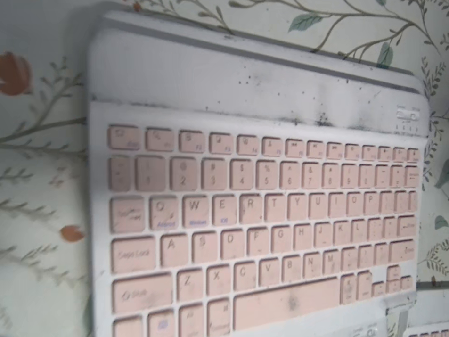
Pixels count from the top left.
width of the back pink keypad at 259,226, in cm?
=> 10.2
